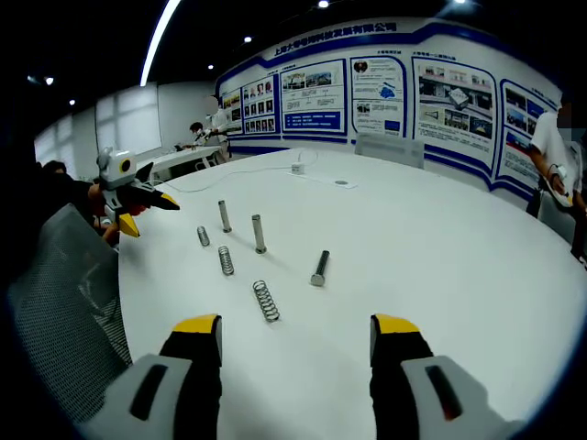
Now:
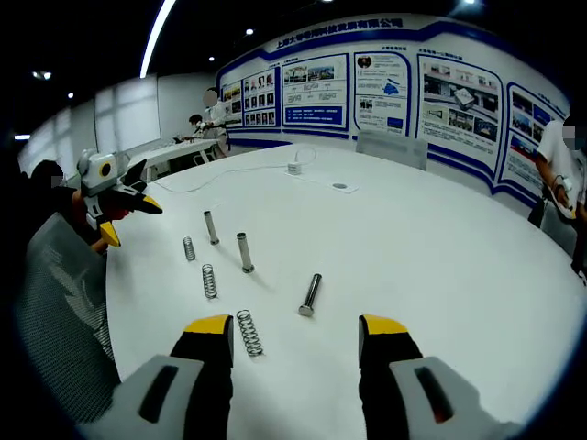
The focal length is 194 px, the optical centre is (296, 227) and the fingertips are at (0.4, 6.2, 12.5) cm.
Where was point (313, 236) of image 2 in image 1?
[319, 223]
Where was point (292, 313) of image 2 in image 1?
[304, 283]
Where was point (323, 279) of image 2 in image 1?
[331, 255]
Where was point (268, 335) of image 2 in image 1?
[283, 304]
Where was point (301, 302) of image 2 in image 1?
[312, 273]
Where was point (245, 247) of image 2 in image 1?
[259, 229]
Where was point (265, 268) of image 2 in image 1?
[277, 249]
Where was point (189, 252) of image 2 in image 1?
[203, 239]
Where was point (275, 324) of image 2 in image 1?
[289, 293]
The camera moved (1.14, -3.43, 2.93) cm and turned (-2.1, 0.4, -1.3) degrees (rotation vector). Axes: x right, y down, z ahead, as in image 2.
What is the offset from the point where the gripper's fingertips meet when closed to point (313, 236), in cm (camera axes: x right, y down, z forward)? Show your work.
In image 1: (319, 223)
Lens distortion: small
Corrected for the turn = (319, 223) rotated by (2.1, -0.4, 1.3) degrees = (318, 216)
Disparity in y = 216 - 236 = -20 px
Pixels from centre = 216 - 227 = -11 px
Depth = (focal length * move down - pixels from centre * move ahead) / disparity = (194 * (-3.43) - (-11) * 2.93) / (-20) = (-665.42 - (-32.23)) / (-20) = -633.19 / (-20) = 31.7 cm
Right of the camera = (x - centre x) * depth / focal length = (313 - 296) * 31.7 / 194 = 2.8 cm
Down from the camera = (y - centre y) * depth / focal length = (236 - 227) * 31.7 / 194 = 1.5 cm
From the fingertips = (right, down, depth) - fingertips = (2.8, 1.5, 31.7) - (0.4, 6.2, 12.5) = (2.4, -4.7, 19.2) cm
Between the fingers? no
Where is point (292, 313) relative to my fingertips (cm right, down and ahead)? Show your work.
In image 1: (304, 283)
Lens distortion: too large to triangulate
Estimated depth ≈ 19.9 cm
Right of the camera ≈ -0.5 cm
Down from the camera ≈ 9.4 cm
From the fingertips = (right, down, depth) - fingertips = (-0.5, 9.4, 19.9) - (0.4, 6.2, 12.5) = (-0.9, 3.2, 7.4) cm
Between the fingers? no
